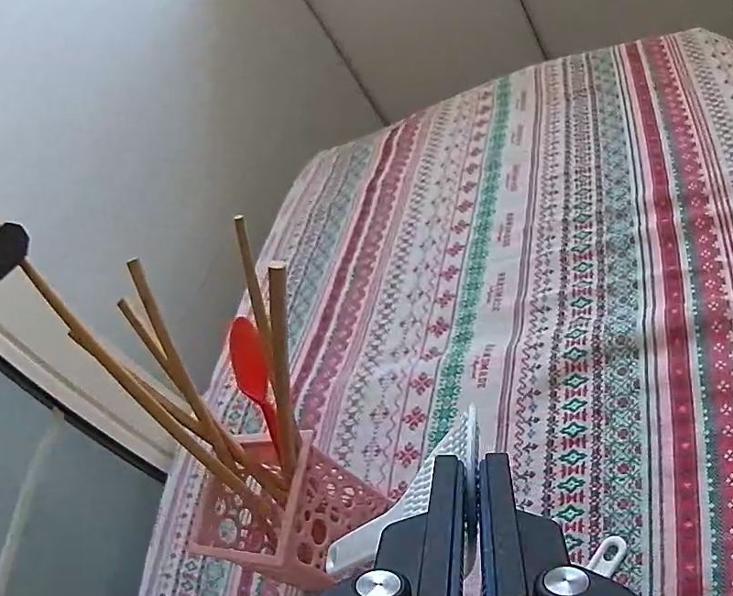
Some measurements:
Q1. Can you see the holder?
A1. Yes

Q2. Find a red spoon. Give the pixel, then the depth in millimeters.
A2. [252, 370], 279 millimeters

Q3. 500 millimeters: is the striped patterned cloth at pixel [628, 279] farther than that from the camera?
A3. No

